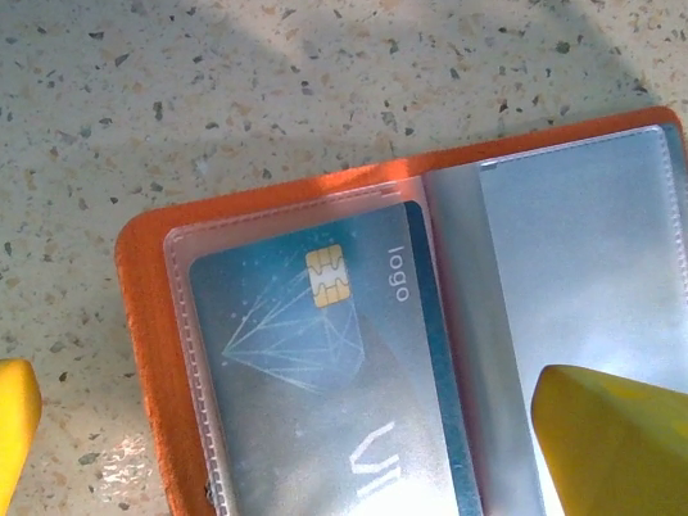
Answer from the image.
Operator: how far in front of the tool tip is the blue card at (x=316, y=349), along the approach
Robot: 8 millimetres.
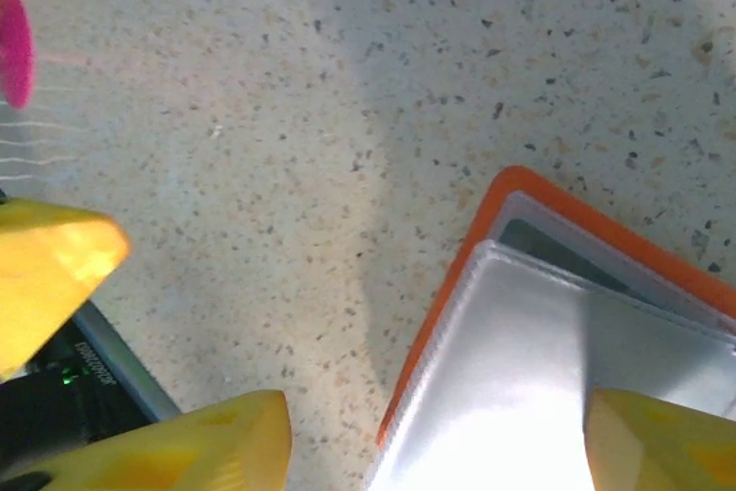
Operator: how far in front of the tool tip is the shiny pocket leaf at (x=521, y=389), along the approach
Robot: 12 millimetres.
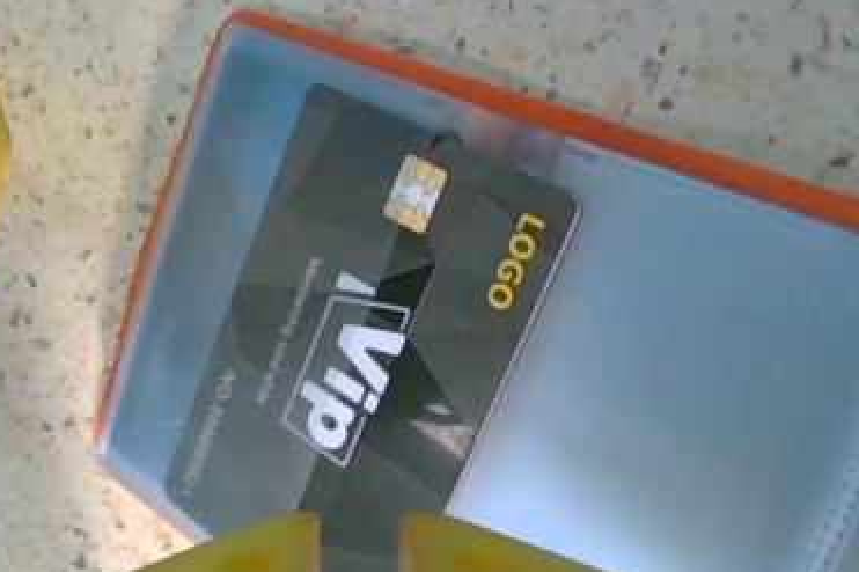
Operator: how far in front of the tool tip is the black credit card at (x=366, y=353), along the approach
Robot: 63 millimetres.
